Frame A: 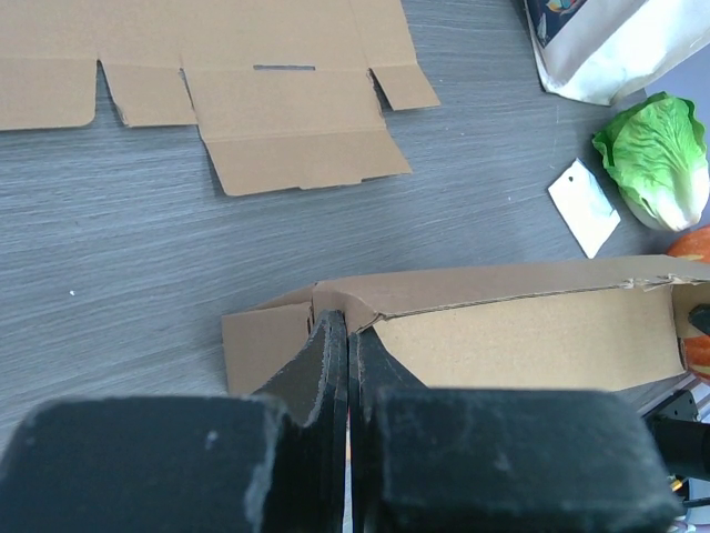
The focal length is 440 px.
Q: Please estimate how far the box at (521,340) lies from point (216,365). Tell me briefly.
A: 216 mm or so.
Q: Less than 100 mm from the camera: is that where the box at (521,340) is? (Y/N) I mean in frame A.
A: N
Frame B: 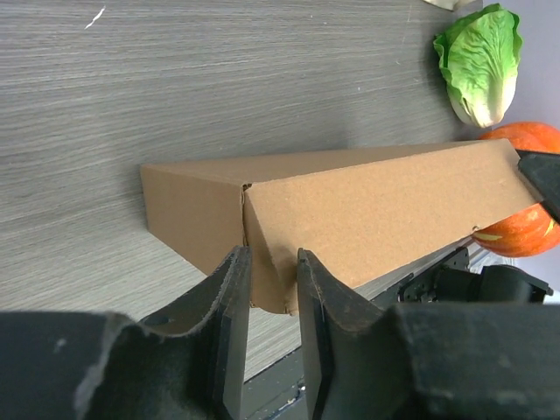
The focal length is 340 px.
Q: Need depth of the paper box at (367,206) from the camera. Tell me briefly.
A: The camera is 186 mm from the paper box at (367,206).
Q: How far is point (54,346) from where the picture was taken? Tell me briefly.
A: Looks like 32 mm.
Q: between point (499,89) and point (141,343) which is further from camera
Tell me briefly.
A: My answer is point (499,89).
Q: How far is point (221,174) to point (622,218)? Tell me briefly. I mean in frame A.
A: It's about 536 mm.
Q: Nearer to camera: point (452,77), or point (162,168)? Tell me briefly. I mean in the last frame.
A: Point (162,168), I think.
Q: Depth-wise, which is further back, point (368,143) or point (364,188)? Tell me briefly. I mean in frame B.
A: Point (368,143) lies farther out.
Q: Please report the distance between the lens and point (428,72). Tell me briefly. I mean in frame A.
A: Somewhere near 474 mm.
